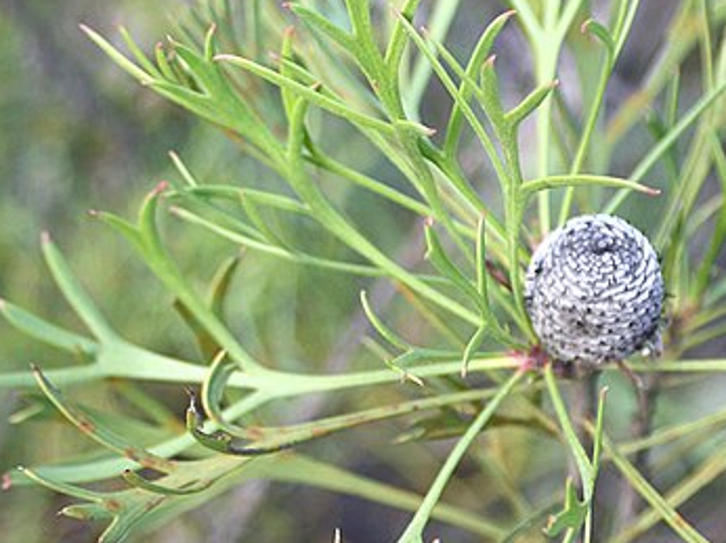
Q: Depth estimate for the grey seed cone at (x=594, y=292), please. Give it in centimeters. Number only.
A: 29.5
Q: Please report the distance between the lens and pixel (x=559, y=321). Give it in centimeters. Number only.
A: 30.1
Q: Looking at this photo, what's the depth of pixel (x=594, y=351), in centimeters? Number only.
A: 30.2
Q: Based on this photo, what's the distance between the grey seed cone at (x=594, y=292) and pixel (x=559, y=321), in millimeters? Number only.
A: 8
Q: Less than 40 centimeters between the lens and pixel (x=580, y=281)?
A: yes
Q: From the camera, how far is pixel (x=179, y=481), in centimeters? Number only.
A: 29.8
